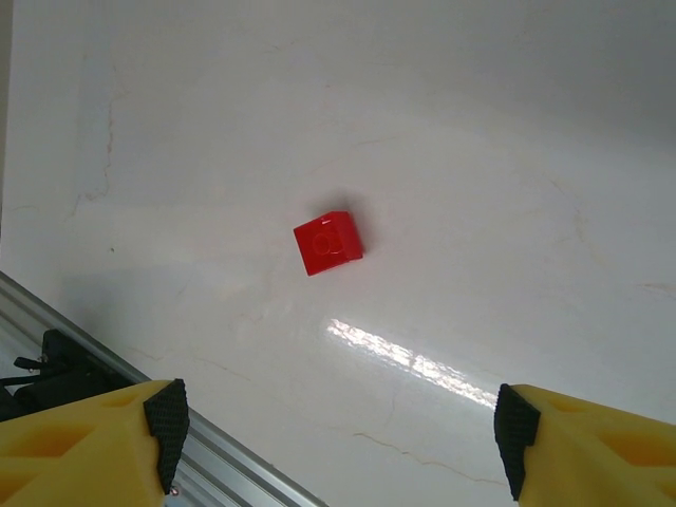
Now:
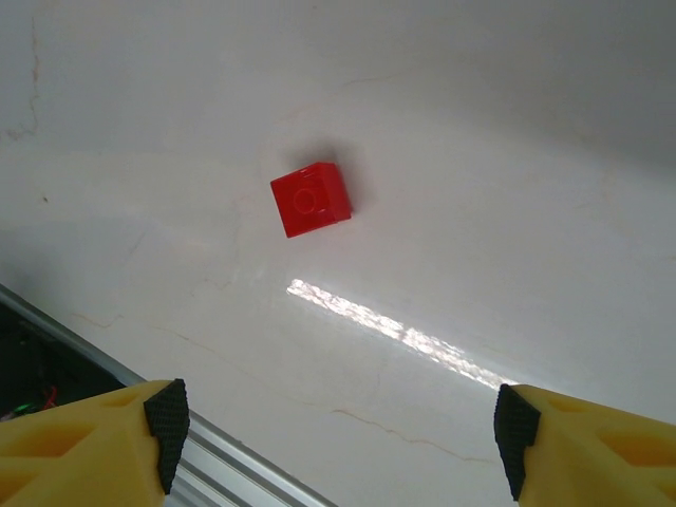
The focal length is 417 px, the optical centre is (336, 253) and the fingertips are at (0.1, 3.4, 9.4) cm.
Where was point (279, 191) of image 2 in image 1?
[300, 237]
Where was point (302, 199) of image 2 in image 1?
[320, 242]
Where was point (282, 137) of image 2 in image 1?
[304, 191]
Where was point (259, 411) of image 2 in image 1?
[288, 435]
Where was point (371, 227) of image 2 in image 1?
[380, 265]
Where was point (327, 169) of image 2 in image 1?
[341, 217]
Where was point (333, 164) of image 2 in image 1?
[346, 212]
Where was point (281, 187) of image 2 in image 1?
[302, 233]
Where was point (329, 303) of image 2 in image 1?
[347, 334]
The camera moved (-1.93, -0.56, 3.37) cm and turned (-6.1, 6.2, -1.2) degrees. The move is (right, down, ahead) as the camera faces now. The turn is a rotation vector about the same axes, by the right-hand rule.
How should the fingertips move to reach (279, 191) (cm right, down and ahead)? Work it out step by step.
Same point in image 1: (300, 237)
Lens distortion: small
Corrected for the turn = (300, 237) rotated by (6.1, -6.2, 1.2) degrees = (254, 190)
Shift in x = 254 - 279 = -25 px
Pixels from centre = 254 - 336 = -82 px
Depth = (focal length * move right - pixels from centre * move ahead) / shift = (417 * (-1.93) - (-82) * 3.37) / (-25) = (-804.81 - (-276.34)) / (-25) = -528.47 / (-25) = 21.1 cm
Right of the camera = (x - centre x) * depth / focal length = (279 - 336) * 21.1 / 417 = -2.9 cm
Down from the camera = (y - centre y) * depth / focal length = (191 - 253) * 21.1 / 417 = -3.1 cm
From the fingertips = (right, down, depth) - fingertips = (-2.9, -3.1, 21.1) - (0.1, 3.4, 9.4) = (-3.0, -6.5, 11.7) cm
Between the fingers? no
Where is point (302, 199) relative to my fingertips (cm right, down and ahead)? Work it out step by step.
Same point in image 1: (320, 242)
Lens distortion: small
Corrected for the turn = (320, 242) rotated by (6.1, -6.2, 1.2) degrees = (275, 196)
Shift in x = 275 - 302 = -27 px
Pixels from centre = 275 - 336 = -61 px
Depth = (focal length * move right - pixels from centre * move ahead) / shift = (417 * (-1.93) - (-61) * 3.37) / (-27) = (-804.81 - (-205.57)) / (-27) = -599.24 / (-27) = 22.2 cm
Right of the camera = (x - centre x) * depth / focal length = (302 - 336) * 22.2 / 417 = -1.8 cm
Down from the camera = (y - centre y) * depth / focal length = (199 - 253) * 22.2 / 417 = -2.9 cm
From the fingertips = (right, down, depth) - fingertips = (-1.8, -2.9, 22.2) - (0.1, 3.4, 9.4) = (-1.9, -6.3, 12.8) cm
Between the fingers? no
